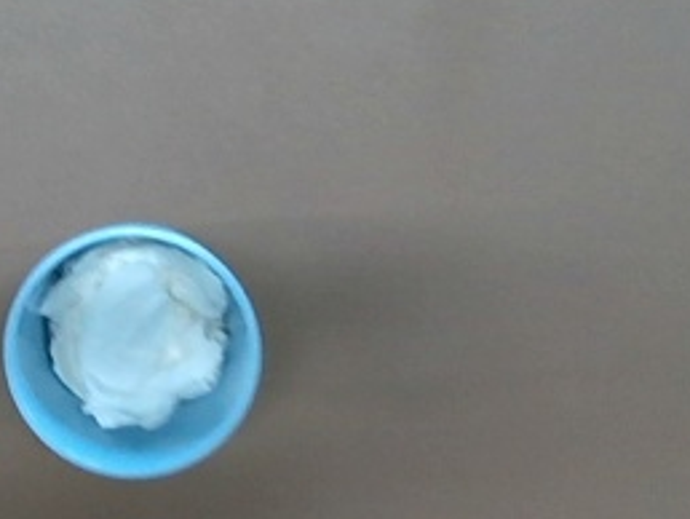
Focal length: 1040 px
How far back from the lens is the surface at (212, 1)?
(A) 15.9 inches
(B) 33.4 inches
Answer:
A
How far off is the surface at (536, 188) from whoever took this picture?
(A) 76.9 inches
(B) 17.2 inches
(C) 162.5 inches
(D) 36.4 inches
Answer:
B
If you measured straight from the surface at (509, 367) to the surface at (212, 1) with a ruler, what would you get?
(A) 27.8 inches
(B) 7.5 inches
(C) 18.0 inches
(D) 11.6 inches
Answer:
B
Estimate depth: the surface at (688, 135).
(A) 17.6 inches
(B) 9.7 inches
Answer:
A
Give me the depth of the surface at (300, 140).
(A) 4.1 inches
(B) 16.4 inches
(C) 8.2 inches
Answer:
B
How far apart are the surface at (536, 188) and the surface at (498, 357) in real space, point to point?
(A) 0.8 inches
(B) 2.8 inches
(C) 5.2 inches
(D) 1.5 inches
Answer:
B
